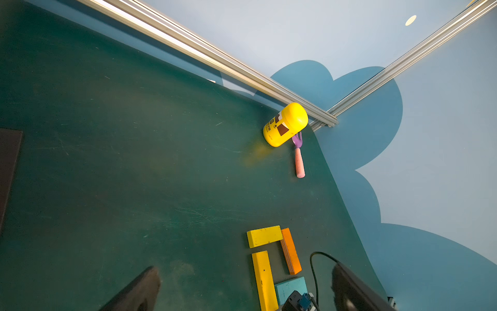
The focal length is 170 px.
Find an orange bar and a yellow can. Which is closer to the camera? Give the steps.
Orange bar: at (287, 242), depth ≈ 37.2 cm
Yellow can: at (290, 121), depth ≈ 43.2 cm
Compare the depths: 37.2 < 43.2
Closer: orange bar
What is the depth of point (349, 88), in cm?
63.5
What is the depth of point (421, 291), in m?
0.552
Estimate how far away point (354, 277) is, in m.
0.075
